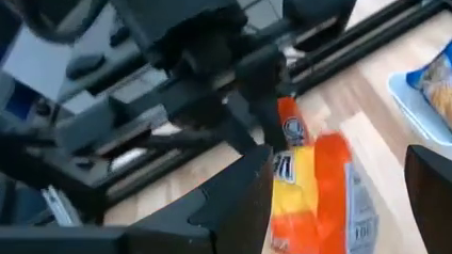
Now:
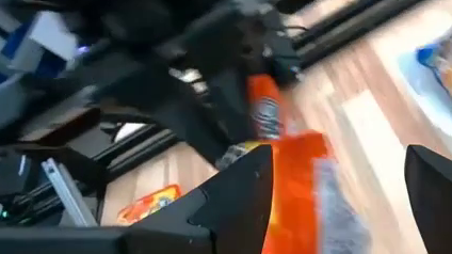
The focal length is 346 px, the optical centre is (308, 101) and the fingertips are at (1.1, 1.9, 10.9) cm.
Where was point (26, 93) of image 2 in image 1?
[112, 114]
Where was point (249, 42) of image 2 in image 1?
[283, 73]
